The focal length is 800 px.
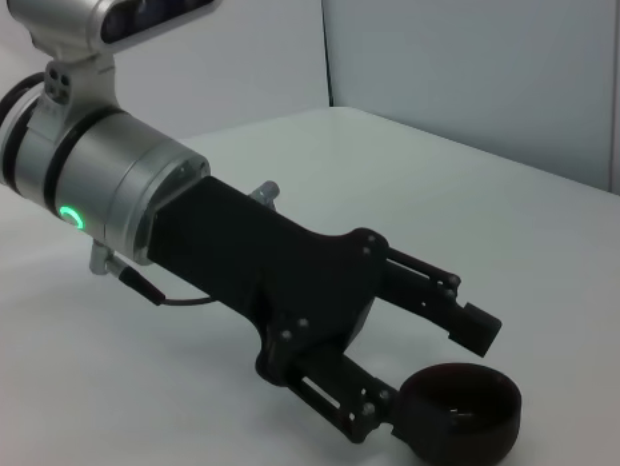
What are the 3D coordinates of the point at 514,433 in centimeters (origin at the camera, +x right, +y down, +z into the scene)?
(8.4, 8.2, 33.3)

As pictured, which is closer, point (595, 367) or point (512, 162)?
point (595, 367)

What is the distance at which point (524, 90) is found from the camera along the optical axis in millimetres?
696

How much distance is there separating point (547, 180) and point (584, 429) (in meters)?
0.33

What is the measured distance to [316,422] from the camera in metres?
0.38

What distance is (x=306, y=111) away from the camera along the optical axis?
3.077 ft

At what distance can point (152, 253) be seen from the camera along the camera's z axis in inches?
14.01

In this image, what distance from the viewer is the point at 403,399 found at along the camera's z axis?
327 millimetres

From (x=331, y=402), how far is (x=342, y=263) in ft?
0.18

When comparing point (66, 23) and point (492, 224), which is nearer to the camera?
point (66, 23)

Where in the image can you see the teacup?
[460, 414]

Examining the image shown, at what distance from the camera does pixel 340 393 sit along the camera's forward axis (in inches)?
12.41

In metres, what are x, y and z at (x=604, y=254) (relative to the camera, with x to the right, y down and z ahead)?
(0.190, 0.014, 0.520)

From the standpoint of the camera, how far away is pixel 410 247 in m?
0.56

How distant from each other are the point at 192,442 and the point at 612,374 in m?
0.20

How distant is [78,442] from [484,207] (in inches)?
13.88

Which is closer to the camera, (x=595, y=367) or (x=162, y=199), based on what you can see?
(x=162, y=199)

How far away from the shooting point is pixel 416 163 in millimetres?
726
